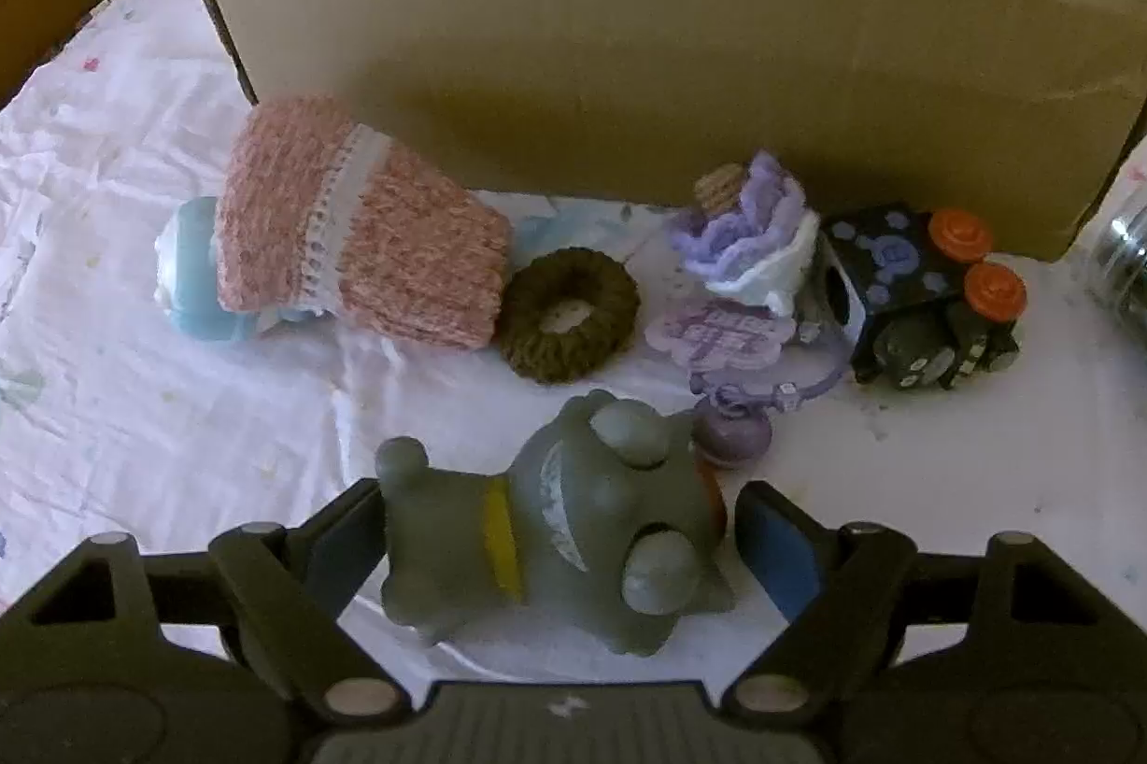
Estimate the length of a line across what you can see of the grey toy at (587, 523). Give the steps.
Physical size ~ 6.6 cm
Endpoints: (387, 534), (724, 517)
Apparent size = sqrt((724 - 387)**2 + (534 - 517)**2) = 337 px
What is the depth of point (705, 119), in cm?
18.6
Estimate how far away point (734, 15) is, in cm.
15.6
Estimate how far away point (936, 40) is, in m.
0.145
